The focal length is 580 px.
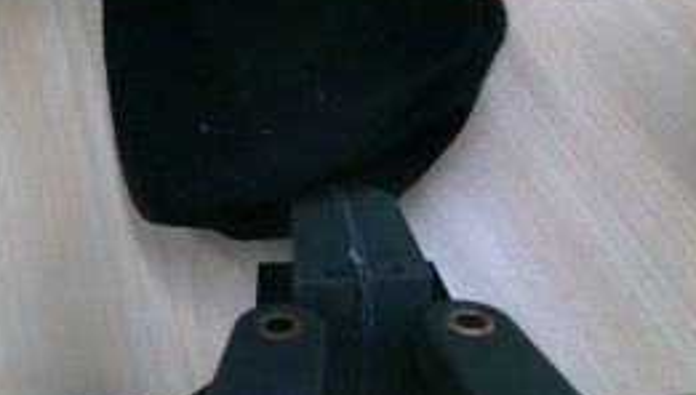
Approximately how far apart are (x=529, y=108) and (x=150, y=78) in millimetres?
83

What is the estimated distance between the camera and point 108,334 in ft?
0.354

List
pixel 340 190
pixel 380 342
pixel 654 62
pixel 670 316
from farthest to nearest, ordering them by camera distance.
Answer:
pixel 654 62, pixel 670 316, pixel 340 190, pixel 380 342

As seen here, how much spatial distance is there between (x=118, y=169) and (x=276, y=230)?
0.151ft

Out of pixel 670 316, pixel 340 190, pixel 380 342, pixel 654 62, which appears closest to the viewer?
pixel 380 342

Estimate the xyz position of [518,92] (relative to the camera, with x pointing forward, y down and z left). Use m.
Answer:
(0.135, -0.024, -0.038)

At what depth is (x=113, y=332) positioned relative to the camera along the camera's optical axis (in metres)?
0.108

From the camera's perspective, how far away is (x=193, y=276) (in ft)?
0.373

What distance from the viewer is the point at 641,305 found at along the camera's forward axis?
0.115 m

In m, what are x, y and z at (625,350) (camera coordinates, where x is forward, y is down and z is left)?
(0.111, 0.028, -0.050)

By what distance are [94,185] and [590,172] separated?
0.106 meters

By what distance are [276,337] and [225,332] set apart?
0.051m

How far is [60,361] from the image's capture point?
105 mm

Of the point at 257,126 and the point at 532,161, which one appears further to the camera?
the point at 532,161

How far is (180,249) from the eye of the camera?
116 millimetres

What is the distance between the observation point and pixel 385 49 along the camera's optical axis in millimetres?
114

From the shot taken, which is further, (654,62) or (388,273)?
(654,62)

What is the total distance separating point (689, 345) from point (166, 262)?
9.9 centimetres

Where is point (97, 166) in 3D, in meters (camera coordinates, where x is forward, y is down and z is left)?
(0.124, -0.007, 0.056)

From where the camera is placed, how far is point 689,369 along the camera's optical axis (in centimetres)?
11.0

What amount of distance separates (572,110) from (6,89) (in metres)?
0.132

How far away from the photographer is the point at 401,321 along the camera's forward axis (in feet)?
0.230

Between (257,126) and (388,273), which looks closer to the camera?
(388,273)
